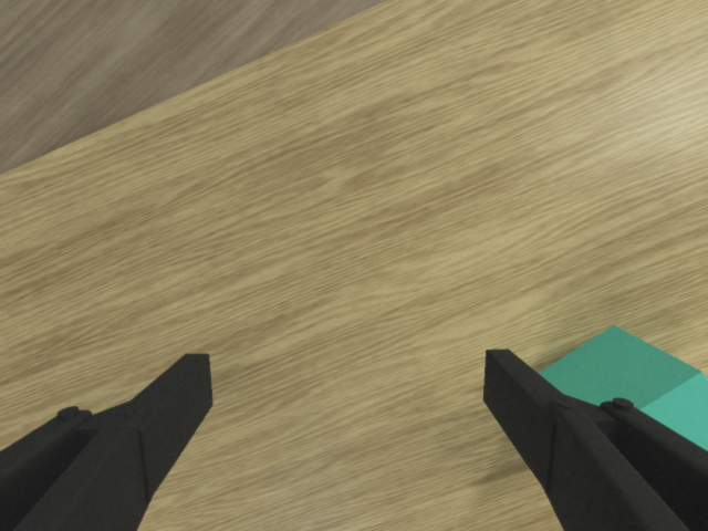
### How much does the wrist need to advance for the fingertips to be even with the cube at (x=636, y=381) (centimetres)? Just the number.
4.7

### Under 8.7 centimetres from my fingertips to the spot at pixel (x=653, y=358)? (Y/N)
N

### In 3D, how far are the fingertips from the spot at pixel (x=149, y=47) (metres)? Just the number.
0.205

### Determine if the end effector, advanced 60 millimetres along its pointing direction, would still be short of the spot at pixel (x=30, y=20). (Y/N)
Y

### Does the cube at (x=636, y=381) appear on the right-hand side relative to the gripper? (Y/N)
Y

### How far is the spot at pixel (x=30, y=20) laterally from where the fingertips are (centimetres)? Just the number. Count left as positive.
17.0

